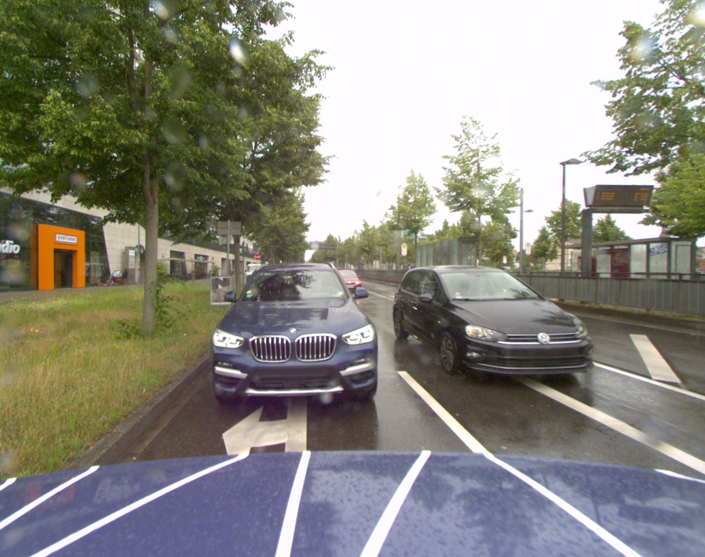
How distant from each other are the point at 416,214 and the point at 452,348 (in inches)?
848

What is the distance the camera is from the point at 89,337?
6791 millimetres

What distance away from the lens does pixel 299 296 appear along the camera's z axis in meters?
6.74

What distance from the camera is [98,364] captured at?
4.67m

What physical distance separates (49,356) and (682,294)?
12114mm

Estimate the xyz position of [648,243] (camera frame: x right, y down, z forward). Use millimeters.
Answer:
(16150, -1974, 22086)

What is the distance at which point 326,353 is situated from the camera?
3.44m

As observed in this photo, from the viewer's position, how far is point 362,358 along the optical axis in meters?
3.79

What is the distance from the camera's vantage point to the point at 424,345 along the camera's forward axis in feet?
20.3

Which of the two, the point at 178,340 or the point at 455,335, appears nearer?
the point at 455,335

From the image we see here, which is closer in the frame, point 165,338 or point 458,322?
point 458,322

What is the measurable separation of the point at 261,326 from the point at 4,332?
672 cm

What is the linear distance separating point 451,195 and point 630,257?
1437 centimetres

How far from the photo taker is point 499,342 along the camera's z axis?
540 cm

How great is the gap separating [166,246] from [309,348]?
137ft

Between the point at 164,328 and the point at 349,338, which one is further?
the point at 164,328

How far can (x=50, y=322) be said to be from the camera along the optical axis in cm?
781

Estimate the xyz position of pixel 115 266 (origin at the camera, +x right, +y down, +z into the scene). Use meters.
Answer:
(-20.34, -1.04, 27.68)

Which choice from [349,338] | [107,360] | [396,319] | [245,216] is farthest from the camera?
[245,216]

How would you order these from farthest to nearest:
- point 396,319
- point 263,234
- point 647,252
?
point 263,234
point 647,252
point 396,319

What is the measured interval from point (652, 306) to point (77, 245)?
29.0 metres

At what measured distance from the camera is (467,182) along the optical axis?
17094mm

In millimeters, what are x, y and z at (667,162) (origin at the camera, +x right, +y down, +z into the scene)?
(7200, -2697, 9284)
